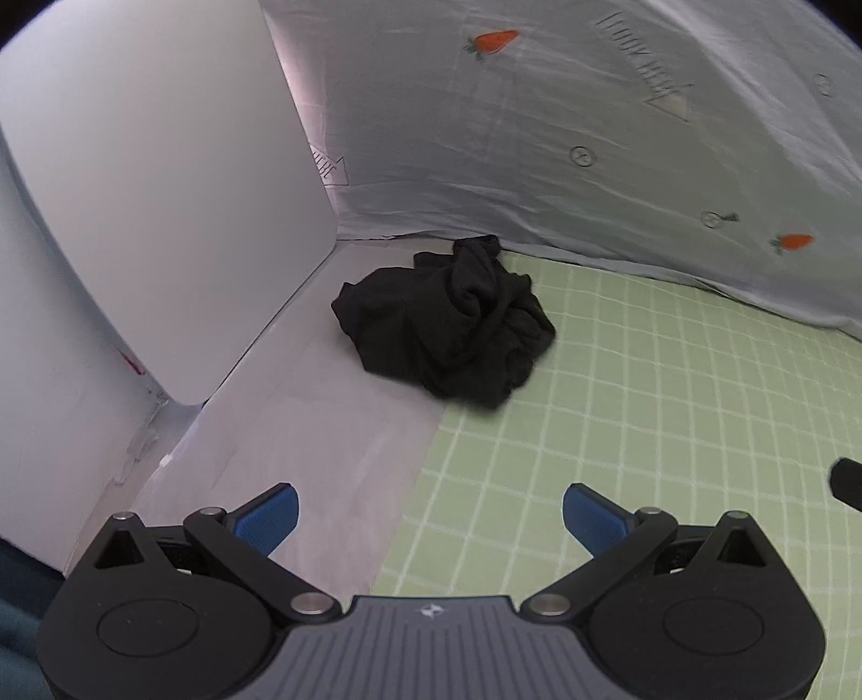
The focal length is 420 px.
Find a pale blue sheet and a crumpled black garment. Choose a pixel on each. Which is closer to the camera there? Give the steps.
Pale blue sheet: pixel (539, 135), depth: about 43.4 cm
Crumpled black garment: pixel (447, 323), depth: about 38.6 cm
Depths: 38.6 < 43.4
Answer: crumpled black garment
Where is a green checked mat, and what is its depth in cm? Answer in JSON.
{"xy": [647, 404], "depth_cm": 38.5}
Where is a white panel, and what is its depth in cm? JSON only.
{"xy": [135, 189], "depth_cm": 31.4}
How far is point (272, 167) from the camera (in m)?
0.471
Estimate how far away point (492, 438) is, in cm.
38.8
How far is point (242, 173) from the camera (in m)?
0.430
